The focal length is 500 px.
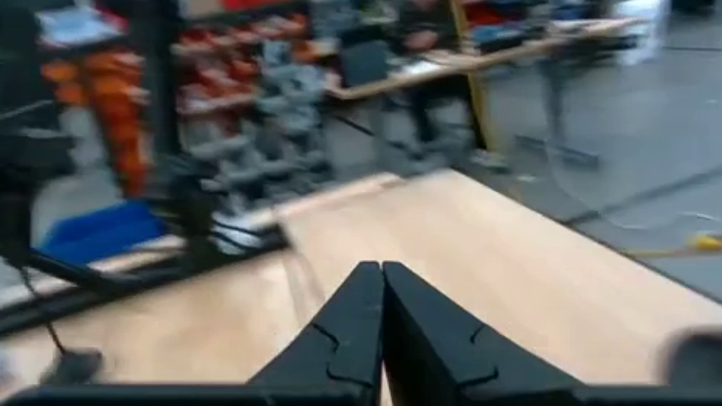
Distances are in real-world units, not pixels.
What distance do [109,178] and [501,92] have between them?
3.612 metres

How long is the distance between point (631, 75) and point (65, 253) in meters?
4.897

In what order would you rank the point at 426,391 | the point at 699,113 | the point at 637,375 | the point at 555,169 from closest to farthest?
1. the point at 426,391
2. the point at 637,375
3. the point at 555,169
4. the point at 699,113

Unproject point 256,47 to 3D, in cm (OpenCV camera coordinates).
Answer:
(-49.8, -73.9, 233.4)

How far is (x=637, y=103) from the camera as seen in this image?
4.076 metres

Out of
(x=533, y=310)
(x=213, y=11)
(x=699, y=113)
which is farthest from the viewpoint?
(x=699, y=113)

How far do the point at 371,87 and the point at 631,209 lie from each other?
141.4cm

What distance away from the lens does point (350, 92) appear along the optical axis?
2.404 meters

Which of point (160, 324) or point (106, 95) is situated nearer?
point (160, 324)

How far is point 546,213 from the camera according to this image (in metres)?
2.640

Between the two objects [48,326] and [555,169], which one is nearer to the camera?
[48,326]

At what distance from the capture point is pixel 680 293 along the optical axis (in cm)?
30.4

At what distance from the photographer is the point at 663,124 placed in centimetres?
351.4

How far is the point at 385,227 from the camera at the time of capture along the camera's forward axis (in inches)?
17.86

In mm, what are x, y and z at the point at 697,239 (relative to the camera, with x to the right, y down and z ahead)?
(1427, 154, 2199)

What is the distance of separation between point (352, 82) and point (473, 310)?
2.195 m

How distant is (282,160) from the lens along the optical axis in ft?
8.162

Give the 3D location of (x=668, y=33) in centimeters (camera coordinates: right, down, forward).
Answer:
(333.7, -184.8, 558.5)

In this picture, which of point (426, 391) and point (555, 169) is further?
point (555, 169)

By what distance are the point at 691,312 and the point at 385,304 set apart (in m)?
0.275

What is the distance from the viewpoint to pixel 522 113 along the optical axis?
4.142 meters

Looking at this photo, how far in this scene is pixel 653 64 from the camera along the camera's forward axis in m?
5.096

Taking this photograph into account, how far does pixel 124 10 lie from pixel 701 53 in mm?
5877
